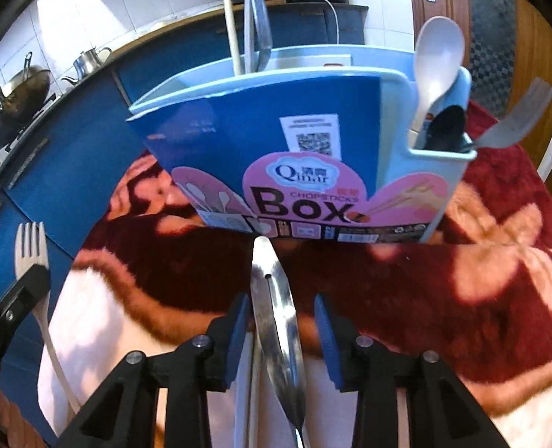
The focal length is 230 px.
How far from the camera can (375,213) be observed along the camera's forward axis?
11.4 centimetres

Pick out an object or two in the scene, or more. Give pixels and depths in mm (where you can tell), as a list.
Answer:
- metal knife (276,324): 114 mm
- light blue utensil box (280,149): 89 mm
- thin pale chopstick (242,392): 96 mm
- white spoon (434,56)

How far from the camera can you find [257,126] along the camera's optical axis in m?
0.081

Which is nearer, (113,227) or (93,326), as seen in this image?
(93,326)

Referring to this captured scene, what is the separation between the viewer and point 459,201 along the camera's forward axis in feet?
0.501

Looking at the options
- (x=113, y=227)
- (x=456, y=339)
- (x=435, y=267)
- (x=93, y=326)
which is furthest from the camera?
(x=113, y=227)

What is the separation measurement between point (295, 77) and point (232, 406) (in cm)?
15.2

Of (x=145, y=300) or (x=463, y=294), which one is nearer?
(x=463, y=294)

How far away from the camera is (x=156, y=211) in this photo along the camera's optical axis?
0.771 ft

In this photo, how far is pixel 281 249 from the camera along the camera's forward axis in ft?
0.494

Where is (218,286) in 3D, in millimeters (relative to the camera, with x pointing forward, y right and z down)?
(143, -38, 40)

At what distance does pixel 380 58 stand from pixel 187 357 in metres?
0.176

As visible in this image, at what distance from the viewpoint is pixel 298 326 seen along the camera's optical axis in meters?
0.117

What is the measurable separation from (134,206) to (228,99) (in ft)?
0.793

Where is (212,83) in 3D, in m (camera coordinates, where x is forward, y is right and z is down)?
(0.078, -0.026, -0.058)

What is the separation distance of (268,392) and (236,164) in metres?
0.116

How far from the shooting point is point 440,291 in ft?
0.353

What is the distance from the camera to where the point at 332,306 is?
0.098m
